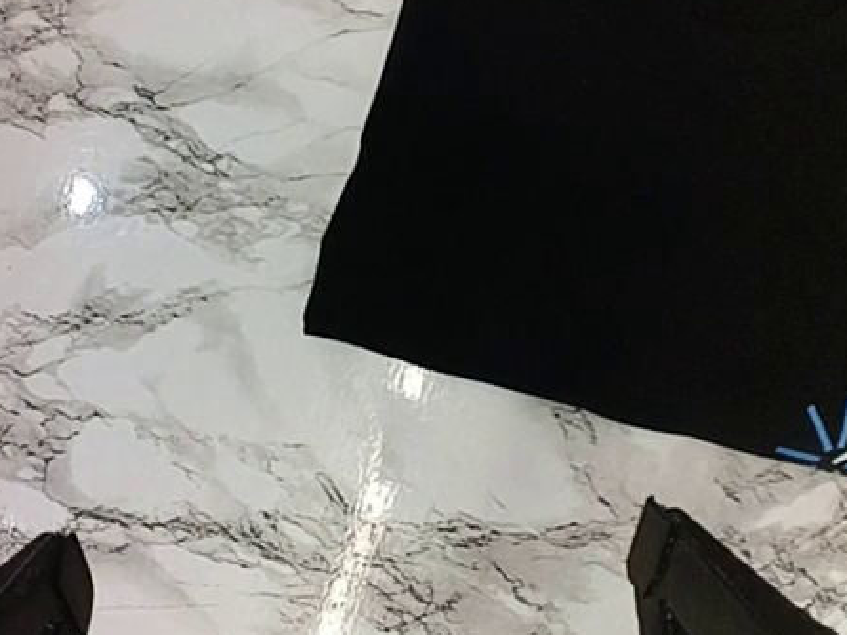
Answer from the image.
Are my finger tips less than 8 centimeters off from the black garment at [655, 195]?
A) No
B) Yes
A) No
